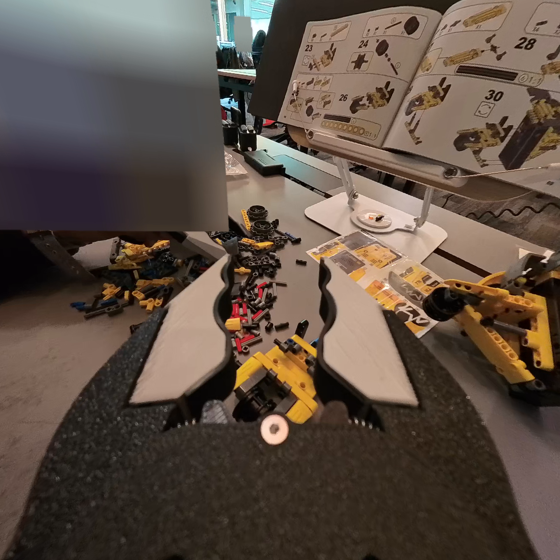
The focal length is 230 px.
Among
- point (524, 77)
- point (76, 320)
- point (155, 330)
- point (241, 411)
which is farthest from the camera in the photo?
point (76, 320)

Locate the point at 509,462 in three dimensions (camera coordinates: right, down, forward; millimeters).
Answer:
(180, 144, 185)

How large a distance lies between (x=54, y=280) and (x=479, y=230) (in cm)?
68.5

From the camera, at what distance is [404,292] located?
312 mm

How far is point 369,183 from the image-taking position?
22.91 inches

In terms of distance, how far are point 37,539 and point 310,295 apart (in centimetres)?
27.6

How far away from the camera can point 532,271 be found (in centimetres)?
23.6

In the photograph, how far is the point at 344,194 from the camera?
1.709ft

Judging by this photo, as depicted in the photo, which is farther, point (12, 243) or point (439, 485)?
point (12, 243)

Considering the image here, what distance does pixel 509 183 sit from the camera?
0.232 metres

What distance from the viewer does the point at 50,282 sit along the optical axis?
11.76 inches

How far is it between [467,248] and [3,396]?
606 mm

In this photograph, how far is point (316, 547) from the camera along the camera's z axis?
38 millimetres

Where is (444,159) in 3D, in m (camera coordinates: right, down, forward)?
(0.171, -0.125, 0.244)

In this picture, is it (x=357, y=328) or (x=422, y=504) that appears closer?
(x=422, y=504)

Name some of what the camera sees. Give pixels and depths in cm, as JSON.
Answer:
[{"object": "open instruction booklet", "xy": [424, 75], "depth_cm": 24.5}, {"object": "larger yellow model", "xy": [500, 327], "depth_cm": 21.1}]

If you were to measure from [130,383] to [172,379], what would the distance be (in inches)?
0.45

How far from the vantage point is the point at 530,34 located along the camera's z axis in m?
0.197
